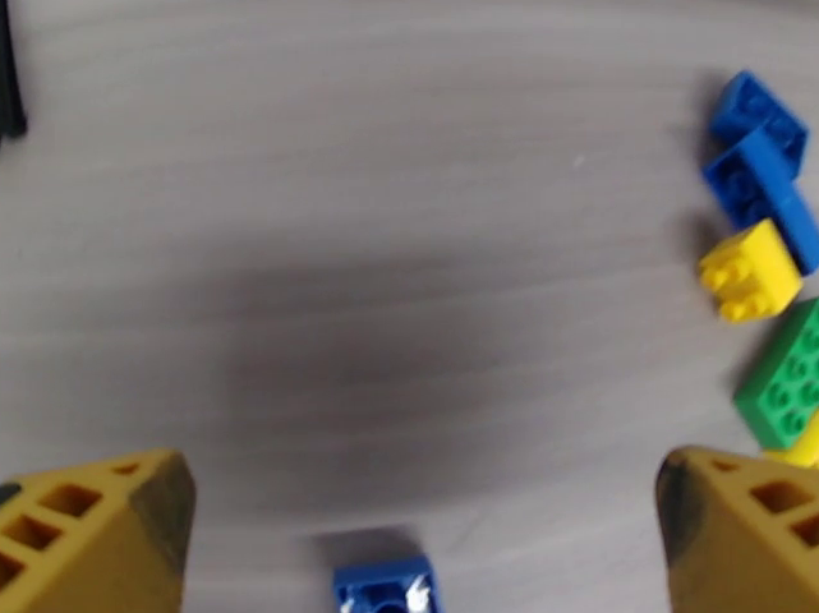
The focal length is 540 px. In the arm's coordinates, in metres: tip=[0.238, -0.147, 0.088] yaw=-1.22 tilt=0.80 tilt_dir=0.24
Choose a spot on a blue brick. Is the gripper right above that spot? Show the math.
Blue brick: pixel (390, 599)
Going straight down, the gripper lands at: (391, 451)
Error right in the image ≈ -0.002 m
Error up in the image ≈ -0.049 m
Image right, in the arm's axes = (cos(yaw), sin(yaw)) = (cos(-1.22), sin(-1.22)) = (0.344, -0.939)
Image up, in the arm's axes = (-sin(yaw), cos(yaw)) = (0.939, 0.344)
Move = error right × image right + error up × image up = -0.002 × (0.344, -0.939) + (-0.049) × (0.939, 0.344) = (-0.047, -0.015) m
Target = tip + move = (0.238, -0.147) + (-0.047, -0.015) = (0.191, -0.162) m
Distance to move = √((-0.047)² + (-0.015)²) = 0.049 m
Lined up (within 0.02 m)? 0.049 ≥ 0.02, so no
